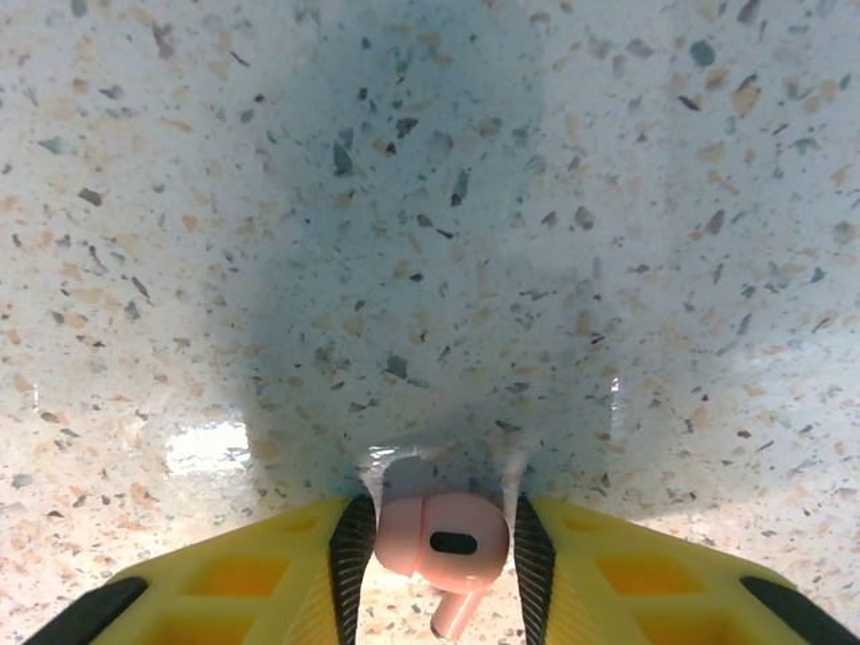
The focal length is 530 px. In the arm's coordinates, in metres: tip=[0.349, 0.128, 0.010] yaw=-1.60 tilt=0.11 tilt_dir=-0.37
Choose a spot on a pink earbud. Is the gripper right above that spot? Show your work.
Pink earbud: pixel (444, 539)
Spot straight below the gripper: (439, 523)
Error right in the picture ≈ 0.000 m
Error up in the picture ≈ 0.003 m
Picture right, in the arm's axes = (cos(yaw), sin(yaw)) = (cos(-1.60), sin(-1.60)) = (-0.029, -1.000)
Picture up, in the arm's axes = (-sin(yaw), cos(yaw)) = (1.000, -0.029)
Move = error right × picture right + error up × picture up = 0.000 × (-0.029, -1.000) + 0.003 × (1.000, -0.029) = (0.003, 0.000) m
Target = tip + move = (0.349, 0.128) + (0.003, 0.000) = (0.352, 0.128) m
Distance to move = √(0.003² + 0.000²) = 0.003 m
Lined up (within 0.02 m)? 0.003 < 0.02, so yes
